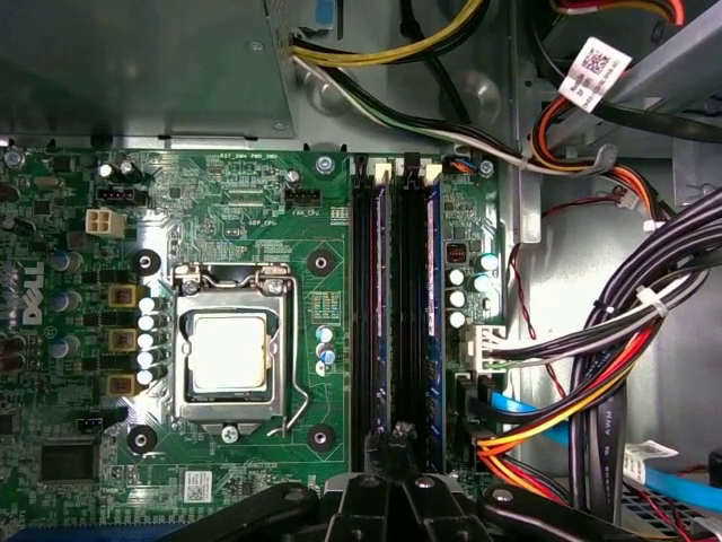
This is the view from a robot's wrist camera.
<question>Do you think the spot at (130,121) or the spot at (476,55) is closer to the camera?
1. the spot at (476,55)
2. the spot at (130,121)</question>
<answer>2</answer>
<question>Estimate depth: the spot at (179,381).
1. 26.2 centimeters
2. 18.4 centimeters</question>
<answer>2</answer>
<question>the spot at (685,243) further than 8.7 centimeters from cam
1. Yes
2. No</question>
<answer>1</answer>
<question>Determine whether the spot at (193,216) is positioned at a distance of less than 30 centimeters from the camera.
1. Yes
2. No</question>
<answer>1</answer>
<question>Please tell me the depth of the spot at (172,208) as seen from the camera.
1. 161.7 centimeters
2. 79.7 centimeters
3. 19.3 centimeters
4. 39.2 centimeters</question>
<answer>3</answer>
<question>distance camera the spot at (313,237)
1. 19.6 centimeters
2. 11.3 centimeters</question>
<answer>1</answer>
